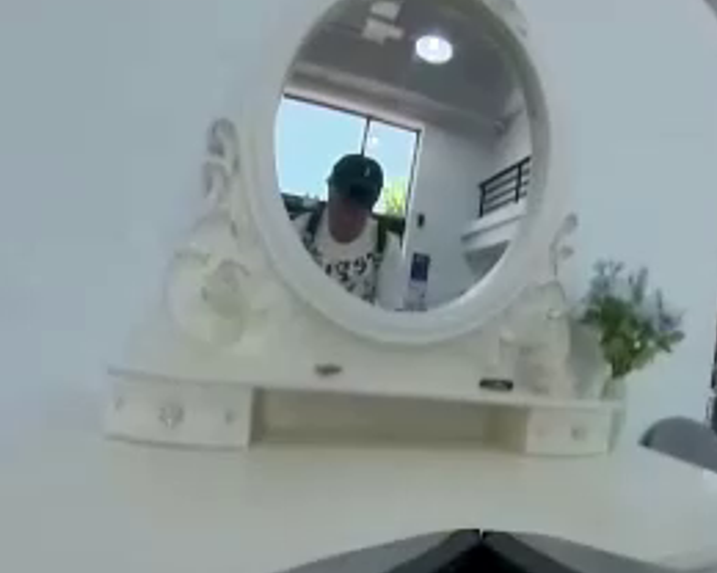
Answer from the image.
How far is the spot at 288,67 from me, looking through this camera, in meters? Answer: I'd estimate 0.645 meters.
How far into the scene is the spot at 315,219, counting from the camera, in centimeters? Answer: Somewhere near 67.4 centimeters.
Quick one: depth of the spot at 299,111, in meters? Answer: The depth is 0.676 meters.
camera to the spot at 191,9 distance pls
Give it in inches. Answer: I'd say 24.9 inches.
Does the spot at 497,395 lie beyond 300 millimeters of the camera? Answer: Yes.
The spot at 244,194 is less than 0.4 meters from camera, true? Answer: No.
